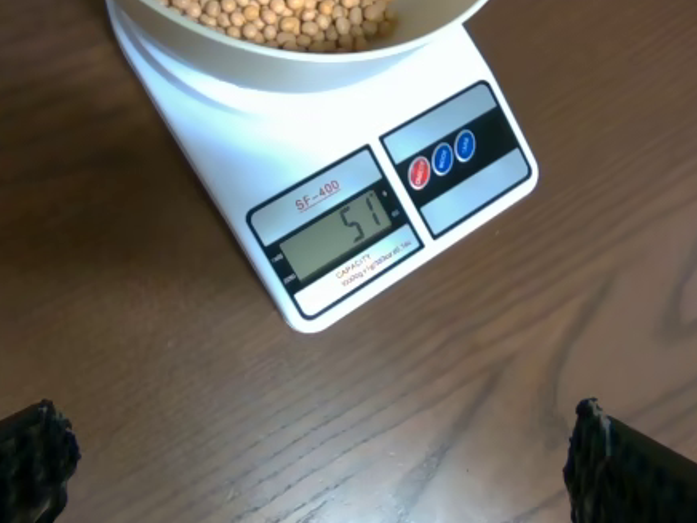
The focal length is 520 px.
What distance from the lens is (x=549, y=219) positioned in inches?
11.30

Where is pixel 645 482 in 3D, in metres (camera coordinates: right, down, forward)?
(0.043, 0.032, 0.077)

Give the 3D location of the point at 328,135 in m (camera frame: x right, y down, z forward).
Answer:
(-0.009, -0.057, 0.235)

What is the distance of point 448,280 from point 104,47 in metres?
0.20

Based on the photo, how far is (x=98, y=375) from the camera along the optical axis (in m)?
0.21

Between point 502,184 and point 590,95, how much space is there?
97 mm

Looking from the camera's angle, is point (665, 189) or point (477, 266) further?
point (665, 189)

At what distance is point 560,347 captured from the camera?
0.28 m

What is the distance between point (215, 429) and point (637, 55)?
12.82 inches

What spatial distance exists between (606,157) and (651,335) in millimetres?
104

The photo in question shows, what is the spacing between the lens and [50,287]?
0.21m

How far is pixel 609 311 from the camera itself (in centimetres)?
29.1

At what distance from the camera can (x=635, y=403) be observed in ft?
0.94

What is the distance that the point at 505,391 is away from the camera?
0.26 m

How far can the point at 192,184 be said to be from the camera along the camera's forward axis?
9.04 inches

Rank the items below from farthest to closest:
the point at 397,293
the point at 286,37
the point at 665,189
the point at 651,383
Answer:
the point at 665,189 → the point at 651,383 → the point at 397,293 → the point at 286,37

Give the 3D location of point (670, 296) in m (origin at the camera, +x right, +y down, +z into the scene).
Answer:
(0.185, 0.020, 0.305)

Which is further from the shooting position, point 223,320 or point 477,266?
point 477,266

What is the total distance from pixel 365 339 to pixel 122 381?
4.25 inches

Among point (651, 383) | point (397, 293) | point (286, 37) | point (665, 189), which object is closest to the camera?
point (286, 37)

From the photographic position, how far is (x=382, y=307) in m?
0.25

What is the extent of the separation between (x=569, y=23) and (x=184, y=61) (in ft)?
0.81

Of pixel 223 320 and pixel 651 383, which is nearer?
pixel 223 320
